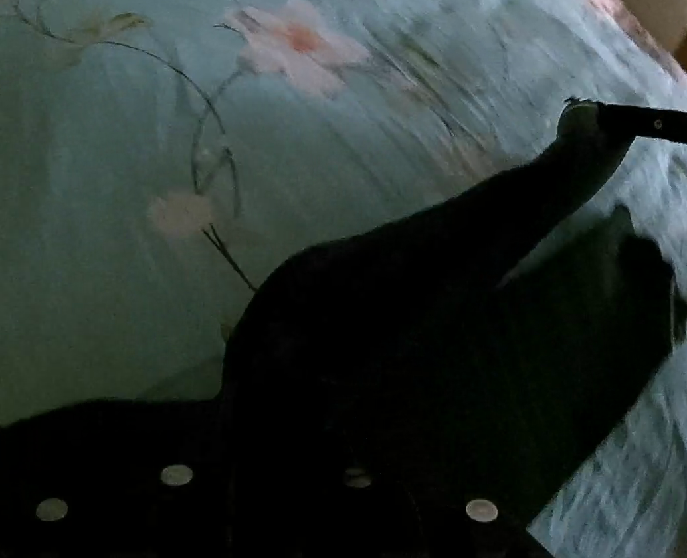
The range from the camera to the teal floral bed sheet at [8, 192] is 16.4 cm.
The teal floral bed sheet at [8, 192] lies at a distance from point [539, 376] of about 31.4 cm.
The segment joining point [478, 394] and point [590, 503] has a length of 11.1 cm.
